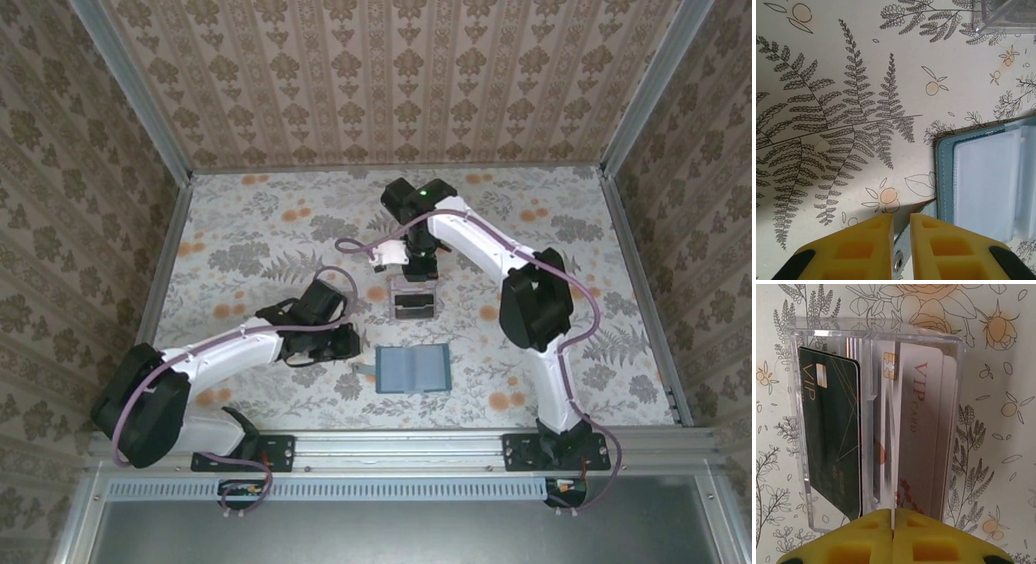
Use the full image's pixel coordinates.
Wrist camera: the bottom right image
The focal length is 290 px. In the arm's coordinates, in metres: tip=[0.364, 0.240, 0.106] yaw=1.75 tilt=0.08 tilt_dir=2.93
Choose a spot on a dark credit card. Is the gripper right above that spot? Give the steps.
Dark credit card: pixel (830, 436)
Where the gripper would land: (887, 459)
Offset right in the picture ~ -0.027 m
Offset up in the picture ~ 0.004 m
Picture right, in the arm's axes = (cos(yaw), sin(yaw)) = (cos(1.75), sin(1.75)) = (-0.178, 0.984)
Picture up, in the arm's axes = (-sin(yaw), cos(yaw)) = (-0.984, -0.178)
Move = offset right * picture right + offset up * picture up = -0.027 * (-0.178, 0.984) + 0.004 * (-0.984, -0.178) = (0.001, -0.027) m
Target = tip + move = (0.364, 0.240) + (0.001, -0.027) = (0.365, 0.213) m
Distance to move = sqrt(0.001**2 + (-0.027)**2) = 0.027 m
Lined up (within 0.02 m)? 0.027 >= 0.02, so no
